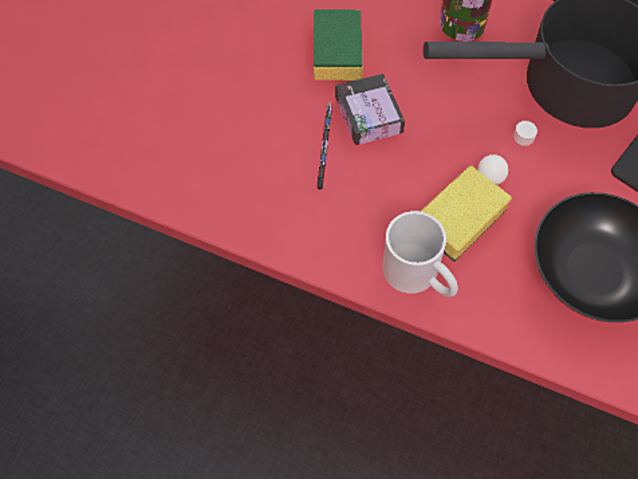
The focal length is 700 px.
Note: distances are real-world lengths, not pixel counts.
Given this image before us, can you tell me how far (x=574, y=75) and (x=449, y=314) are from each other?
0.350 m

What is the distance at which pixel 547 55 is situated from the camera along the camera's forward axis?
893 millimetres

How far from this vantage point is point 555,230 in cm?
85.4

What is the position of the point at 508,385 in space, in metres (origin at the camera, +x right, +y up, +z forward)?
(0.395, -0.305, 1.430)

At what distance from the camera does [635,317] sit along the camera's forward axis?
0.771 metres

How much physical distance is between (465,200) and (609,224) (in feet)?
0.623

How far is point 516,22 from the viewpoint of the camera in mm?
1040

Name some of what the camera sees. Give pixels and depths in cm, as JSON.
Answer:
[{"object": "box", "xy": [369, 109], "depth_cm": 93.5}, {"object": "ball", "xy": [493, 168], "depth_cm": 87.6}, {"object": "pencil", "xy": [325, 146], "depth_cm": 93.5}]

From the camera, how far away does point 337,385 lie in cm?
144.7

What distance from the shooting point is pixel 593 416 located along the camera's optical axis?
1.392 meters

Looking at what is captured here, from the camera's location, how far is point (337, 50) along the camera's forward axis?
976 millimetres

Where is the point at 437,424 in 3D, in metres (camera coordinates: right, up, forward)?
(0.240, -0.372, 1.401)

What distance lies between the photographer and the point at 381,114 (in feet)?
3.054

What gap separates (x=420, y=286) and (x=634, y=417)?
29.0cm
